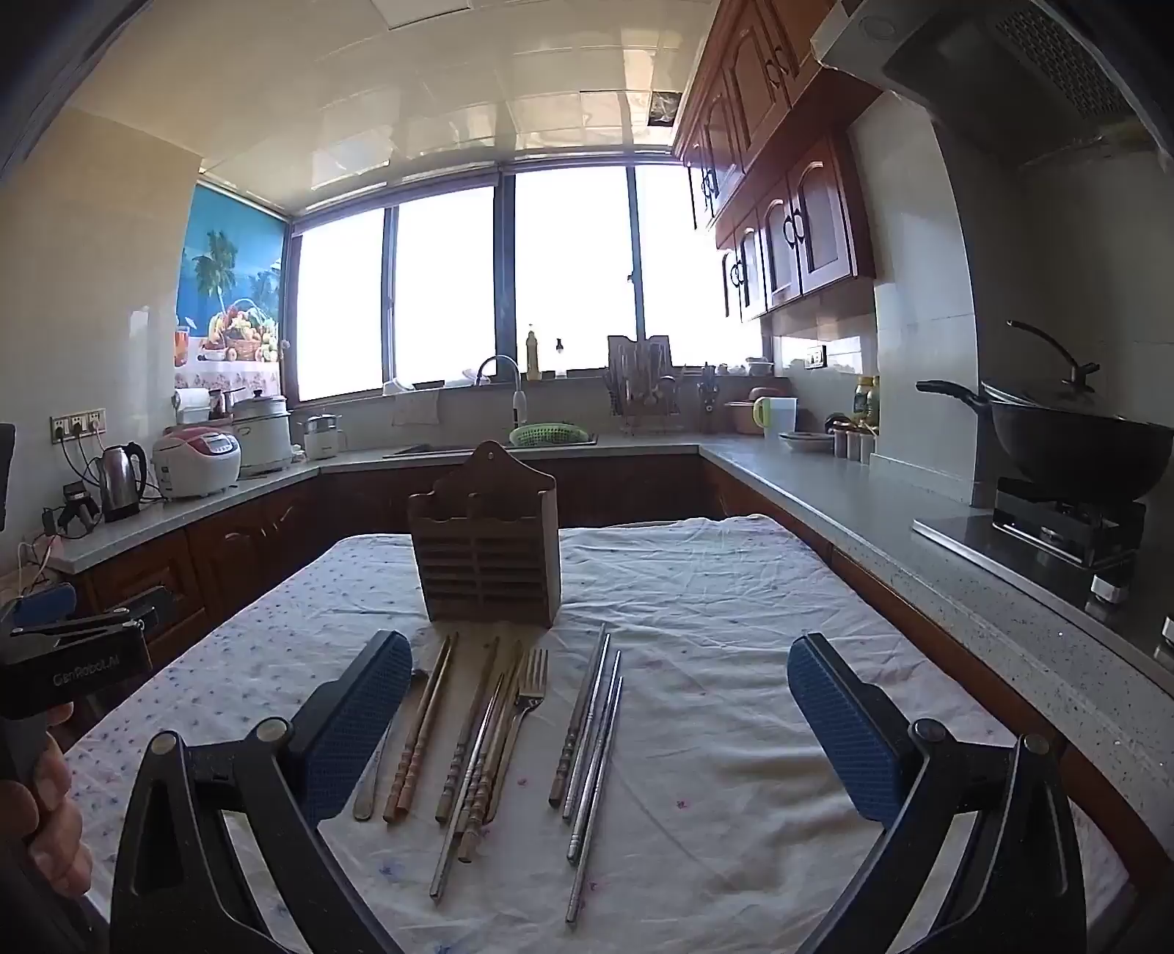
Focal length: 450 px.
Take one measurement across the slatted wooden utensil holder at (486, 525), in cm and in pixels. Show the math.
Real span ≈ 19.1 cm
Edges: (479, 446), (487, 621)
Span in the image = sqrt((487 - 479)^2 + (621 - 446)^2) = 175 px
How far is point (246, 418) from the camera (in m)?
1.337
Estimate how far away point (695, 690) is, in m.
0.332
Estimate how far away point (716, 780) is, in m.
0.235
